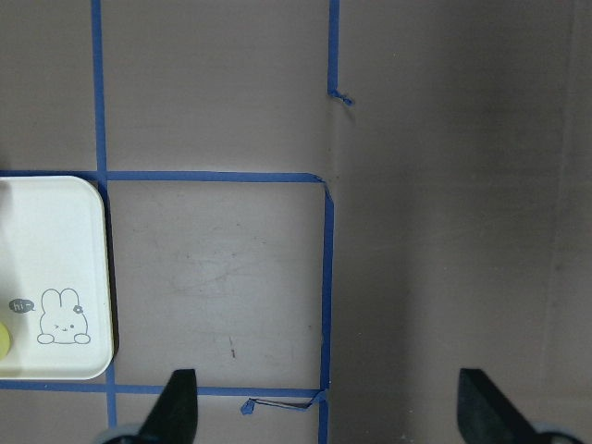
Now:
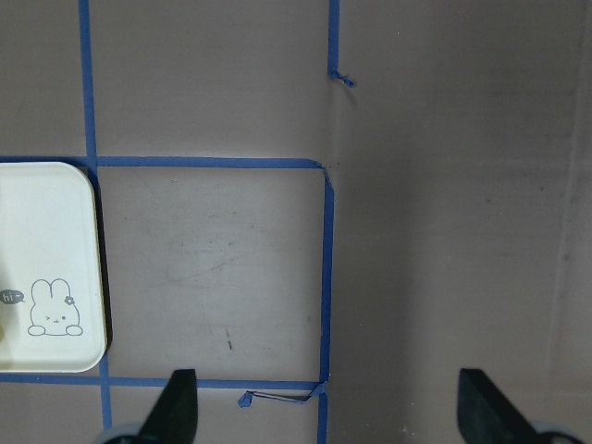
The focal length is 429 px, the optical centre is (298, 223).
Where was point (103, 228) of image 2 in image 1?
[111, 240]
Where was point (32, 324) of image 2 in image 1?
[41, 332]
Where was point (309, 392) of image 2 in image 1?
[310, 400]
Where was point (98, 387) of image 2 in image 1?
[104, 394]
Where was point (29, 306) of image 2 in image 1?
[38, 315]
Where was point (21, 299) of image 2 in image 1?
[31, 308]
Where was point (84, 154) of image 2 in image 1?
[95, 168]
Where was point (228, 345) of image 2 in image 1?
[232, 353]
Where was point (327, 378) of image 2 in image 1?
[328, 386]
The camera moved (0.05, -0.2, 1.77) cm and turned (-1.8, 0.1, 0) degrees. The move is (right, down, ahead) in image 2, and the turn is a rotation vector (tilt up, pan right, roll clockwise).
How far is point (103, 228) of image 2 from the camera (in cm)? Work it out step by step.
Match in image 1: (111, 240)
Lens distortion: small
Corrected for the turn = (111, 240) rotated by (1.8, -0.1, 0) degrees = (110, 227)
Shift in x = 110 - 103 = 7 px, too small to triangulate
Depth ≈ 44.5 cm
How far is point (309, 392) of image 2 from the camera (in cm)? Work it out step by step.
Match in image 1: (310, 400)
Lens distortion: small
Corrected for the turn = (310, 400) rotated by (1.8, -0.1, 0) degrees = (309, 384)
Shift in y = 384 - 392 = -8 px, too small to triangulate
Depth ≈ 47.0 cm
